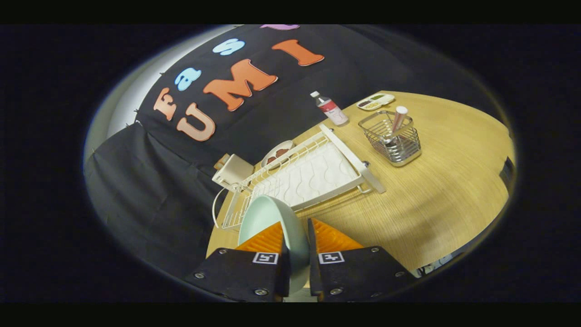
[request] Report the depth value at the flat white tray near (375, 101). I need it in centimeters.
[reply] 44.8cm
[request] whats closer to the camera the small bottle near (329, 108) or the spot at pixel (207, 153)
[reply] The small bottle near (329, 108)
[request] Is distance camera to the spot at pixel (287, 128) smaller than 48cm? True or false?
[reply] False
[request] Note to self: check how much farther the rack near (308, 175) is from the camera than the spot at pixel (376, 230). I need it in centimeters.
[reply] 19.7cm
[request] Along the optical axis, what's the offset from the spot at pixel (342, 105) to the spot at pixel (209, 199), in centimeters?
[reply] 30.3cm
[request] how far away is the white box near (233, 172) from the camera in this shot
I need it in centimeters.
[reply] 65.1cm
